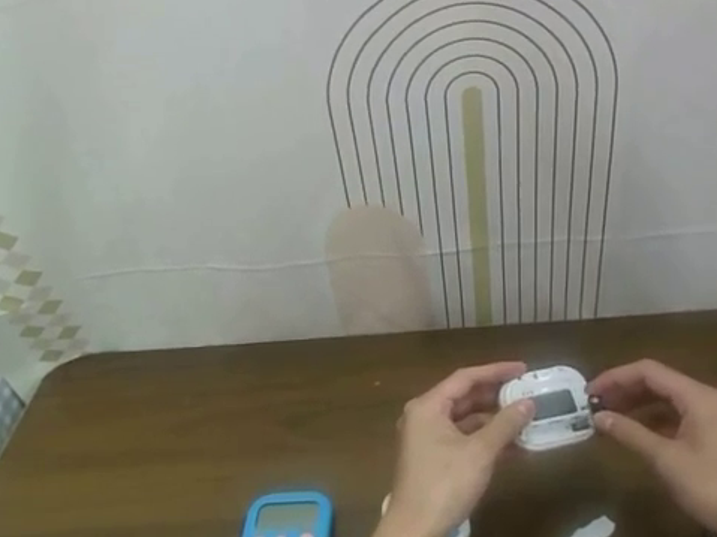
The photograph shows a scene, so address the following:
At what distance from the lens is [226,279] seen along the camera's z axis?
0.739 m

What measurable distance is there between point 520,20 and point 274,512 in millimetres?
477

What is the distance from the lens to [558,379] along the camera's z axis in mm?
516

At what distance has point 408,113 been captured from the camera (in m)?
0.594

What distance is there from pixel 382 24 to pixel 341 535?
0.448 m

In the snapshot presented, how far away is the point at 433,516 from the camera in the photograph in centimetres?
45.0

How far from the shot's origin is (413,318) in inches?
30.32

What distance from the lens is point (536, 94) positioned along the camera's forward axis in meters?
0.578

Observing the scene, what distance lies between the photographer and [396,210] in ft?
2.171

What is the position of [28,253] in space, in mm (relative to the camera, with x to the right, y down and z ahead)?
(-290, -17, 676)

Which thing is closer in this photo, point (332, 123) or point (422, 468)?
point (422, 468)

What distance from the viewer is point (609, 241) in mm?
678

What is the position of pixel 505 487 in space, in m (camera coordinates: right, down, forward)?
(0.122, 0.201, 0.598)

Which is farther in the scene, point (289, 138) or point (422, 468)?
point (289, 138)

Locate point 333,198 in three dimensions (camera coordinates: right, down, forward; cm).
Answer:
(-2.3, -7.2, 65.6)

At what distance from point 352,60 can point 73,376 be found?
1.571 feet

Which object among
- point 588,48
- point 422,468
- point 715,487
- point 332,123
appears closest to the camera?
point 715,487

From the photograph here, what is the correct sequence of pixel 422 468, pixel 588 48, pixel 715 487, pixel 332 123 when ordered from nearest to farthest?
pixel 715 487, pixel 422 468, pixel 588 48, pixel 332 123

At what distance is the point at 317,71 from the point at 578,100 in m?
0.219

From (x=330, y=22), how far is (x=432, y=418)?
13.01 inches

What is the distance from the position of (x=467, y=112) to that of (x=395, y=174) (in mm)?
89

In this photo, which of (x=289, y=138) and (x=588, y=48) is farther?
(x=289, y=138)

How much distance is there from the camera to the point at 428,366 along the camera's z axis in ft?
2.483
